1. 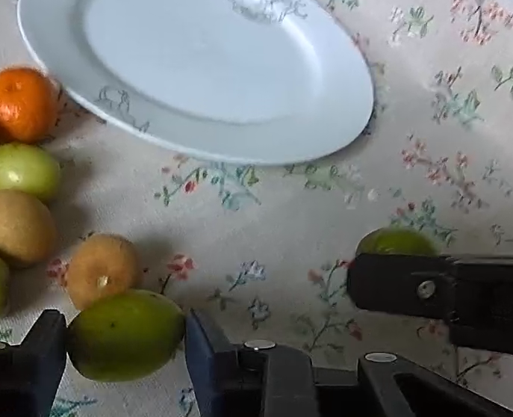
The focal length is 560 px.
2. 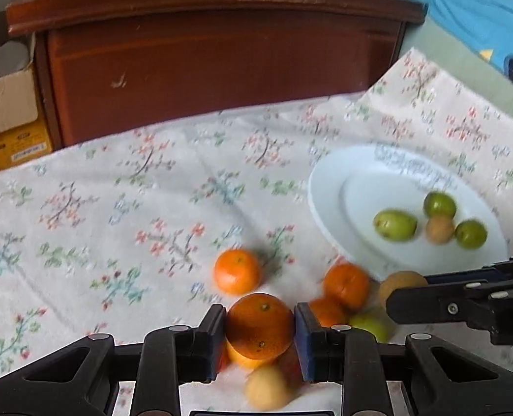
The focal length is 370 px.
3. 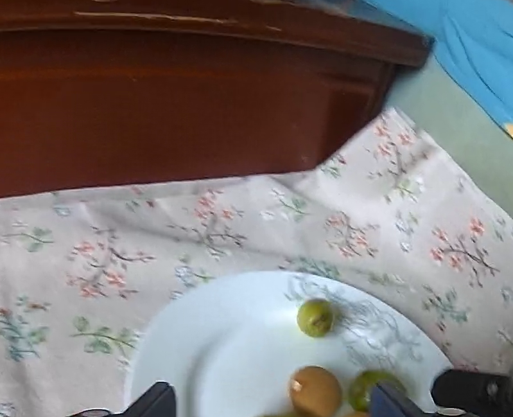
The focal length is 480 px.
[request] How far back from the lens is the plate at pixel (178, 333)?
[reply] 0.256 m.
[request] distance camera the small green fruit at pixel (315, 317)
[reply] 0.283 m.
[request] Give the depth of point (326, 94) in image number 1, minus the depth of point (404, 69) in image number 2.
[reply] -0.123 m.
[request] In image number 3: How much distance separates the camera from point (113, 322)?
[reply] 0.265 m.
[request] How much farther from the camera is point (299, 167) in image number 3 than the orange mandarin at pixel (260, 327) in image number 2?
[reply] 0.287 m.
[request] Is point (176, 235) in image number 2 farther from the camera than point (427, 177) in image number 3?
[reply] No.
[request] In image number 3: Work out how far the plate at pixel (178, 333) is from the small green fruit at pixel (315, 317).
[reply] 0.083 m.
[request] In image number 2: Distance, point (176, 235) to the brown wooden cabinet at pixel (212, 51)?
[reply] 0.192 m.
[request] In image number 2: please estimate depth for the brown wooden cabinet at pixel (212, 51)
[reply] 0.347 m.
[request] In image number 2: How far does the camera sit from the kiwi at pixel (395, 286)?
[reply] 0.182 m.
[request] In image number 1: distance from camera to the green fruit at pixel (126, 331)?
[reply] 0.138 m.
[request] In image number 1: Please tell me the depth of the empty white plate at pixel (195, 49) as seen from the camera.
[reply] 0.299 m.
